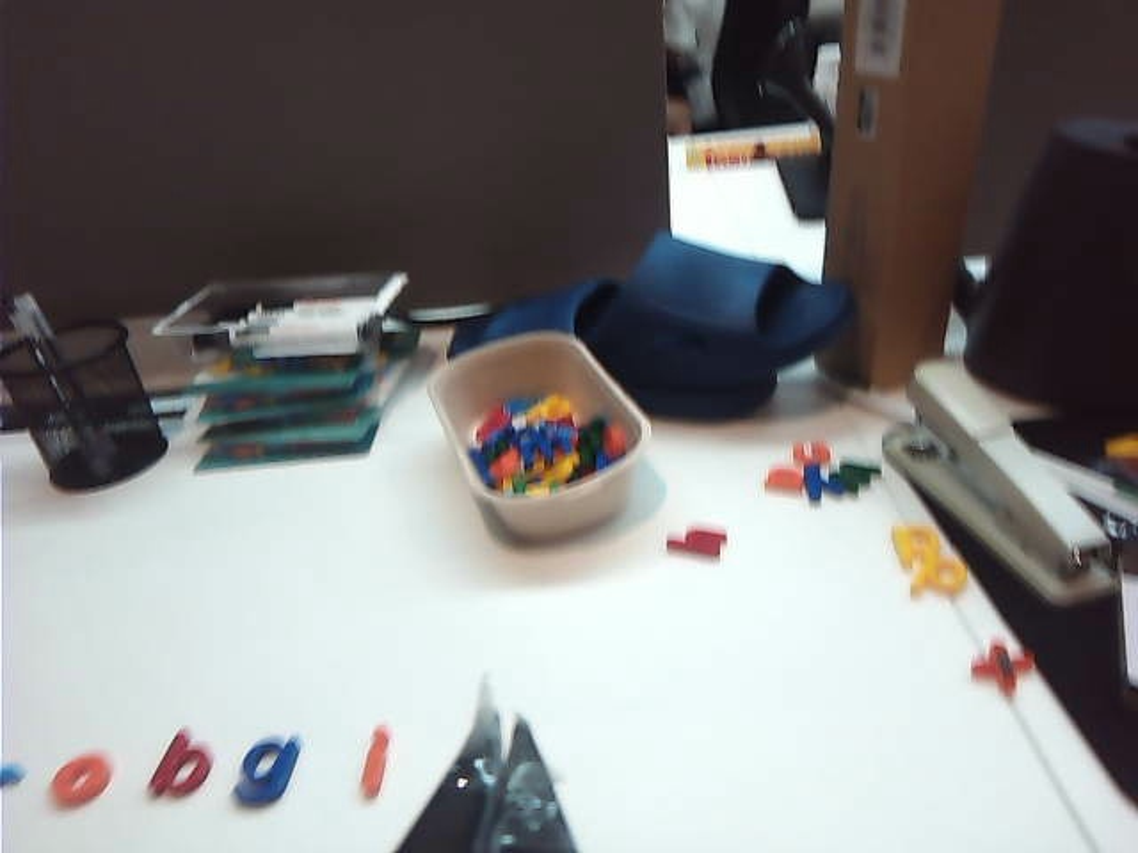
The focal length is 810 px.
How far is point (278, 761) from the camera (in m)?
0.36
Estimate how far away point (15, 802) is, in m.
0.36
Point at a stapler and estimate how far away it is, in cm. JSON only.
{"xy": [962, 454], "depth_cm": 45.3}
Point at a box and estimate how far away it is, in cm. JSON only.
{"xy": [914, 54], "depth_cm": 47.6}
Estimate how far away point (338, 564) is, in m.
0.48
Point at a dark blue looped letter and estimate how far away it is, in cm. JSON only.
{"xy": [262, 786], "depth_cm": 35.2}
